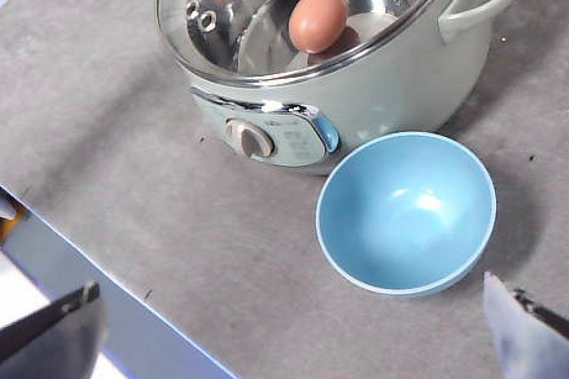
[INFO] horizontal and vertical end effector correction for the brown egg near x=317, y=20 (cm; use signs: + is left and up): [-1.4, +3.9]
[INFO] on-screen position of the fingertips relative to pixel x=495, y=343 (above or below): above
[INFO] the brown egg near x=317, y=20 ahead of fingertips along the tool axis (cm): 34.3
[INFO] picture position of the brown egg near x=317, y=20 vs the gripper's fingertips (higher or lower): higher
